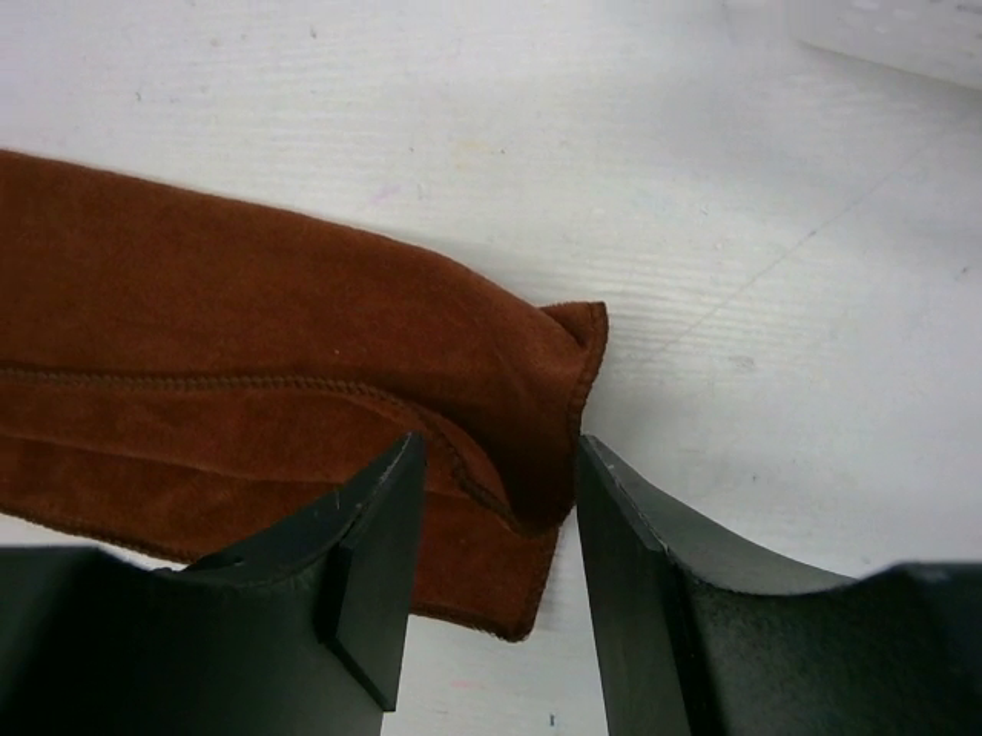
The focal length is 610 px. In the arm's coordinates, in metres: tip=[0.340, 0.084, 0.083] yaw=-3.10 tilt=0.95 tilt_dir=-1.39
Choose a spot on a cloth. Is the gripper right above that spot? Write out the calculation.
Cloth: at (232, 339)
Going straight down, the gripper lands at: (529, 440)
Error right in the picture ~ -0.120 m
Error up in the picture ~ 0.038 m
Picture right, in the arm's axes = (cos(yaw), sin(yaw)) = (cos(-3.10), sin(-3.10)) = (-0.999, -0.042)
Picture up, in the arm's axes = (-sin(yaw), cos(yaw)) = (0.042, -0.999)
Move = error right * picture right + error up * picture up = -0.120 * (-0.999, -0.042) + 0.038 * (0.042, -0.999) = (0.121, -0.033) m
New position = tip + move = (0.340, 0.084) + (0.121, -0.033) = (0.461, 0.051) m
Length of the move = sqrt(0.121**2 + (-0.033)**2) = 0.125 m
Lined up (within 0.02 m)? 0.125 >= 0.02, so no
